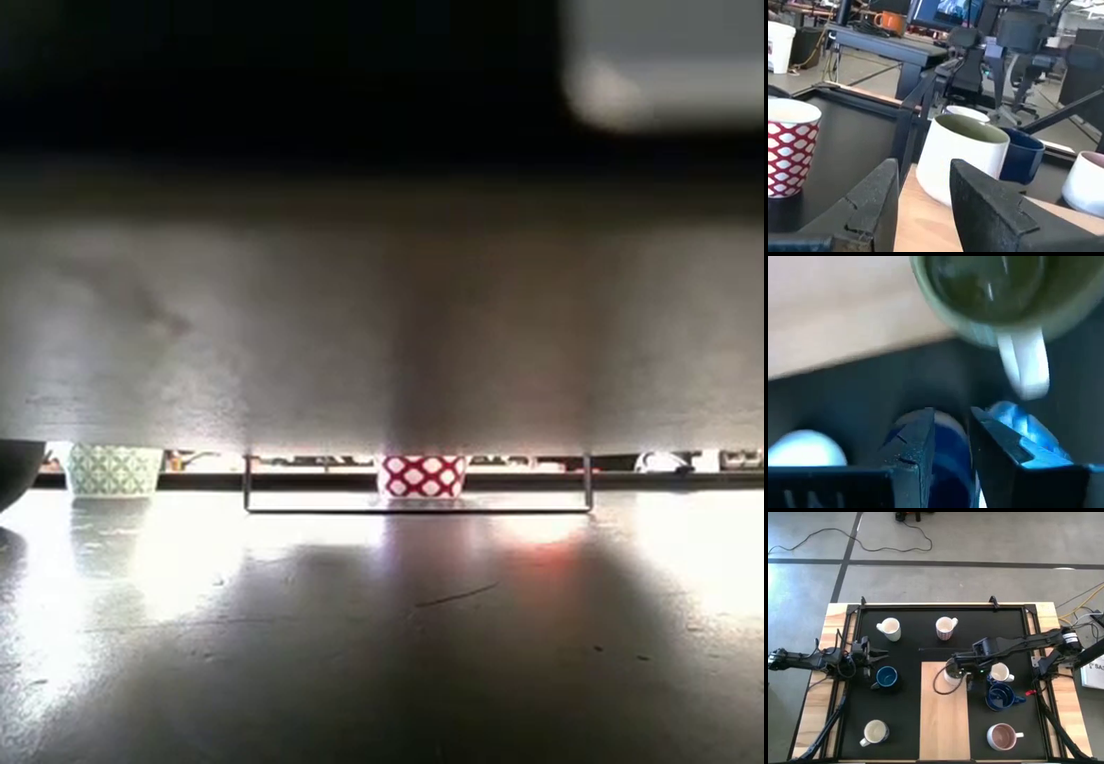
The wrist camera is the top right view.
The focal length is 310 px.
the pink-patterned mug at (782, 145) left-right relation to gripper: left
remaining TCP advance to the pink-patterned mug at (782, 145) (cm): 22
